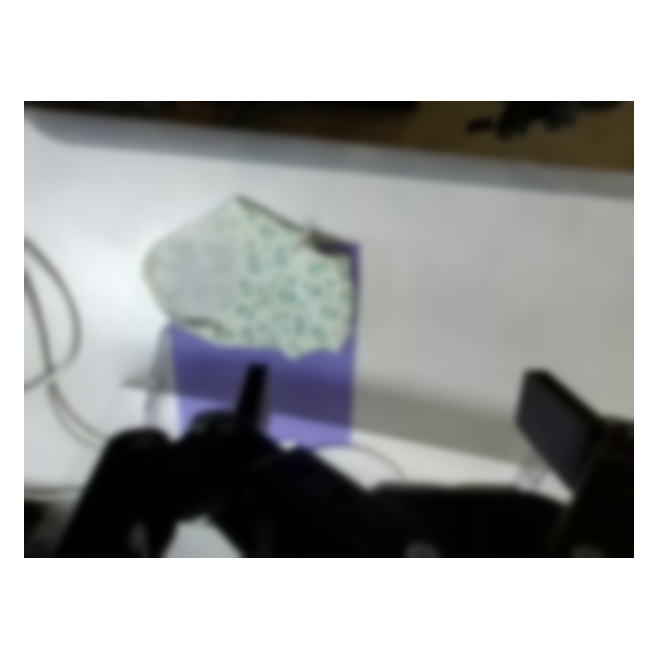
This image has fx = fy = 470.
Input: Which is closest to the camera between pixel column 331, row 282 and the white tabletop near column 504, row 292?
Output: pixel column 331, row 282
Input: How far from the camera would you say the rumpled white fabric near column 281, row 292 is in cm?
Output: 61.4 cm
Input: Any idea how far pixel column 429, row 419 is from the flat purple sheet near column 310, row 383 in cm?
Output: 20.3 cm
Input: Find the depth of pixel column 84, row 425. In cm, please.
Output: 66.7 cm
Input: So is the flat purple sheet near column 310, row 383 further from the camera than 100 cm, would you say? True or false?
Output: false
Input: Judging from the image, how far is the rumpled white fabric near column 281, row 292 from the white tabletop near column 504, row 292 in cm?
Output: 31.7 cm
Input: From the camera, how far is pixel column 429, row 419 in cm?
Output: 74.1 cm
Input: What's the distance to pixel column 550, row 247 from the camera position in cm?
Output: 65.8 cm
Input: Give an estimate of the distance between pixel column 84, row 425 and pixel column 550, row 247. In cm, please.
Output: 70.9 cm
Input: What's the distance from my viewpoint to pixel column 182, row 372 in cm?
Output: 65.6 cm
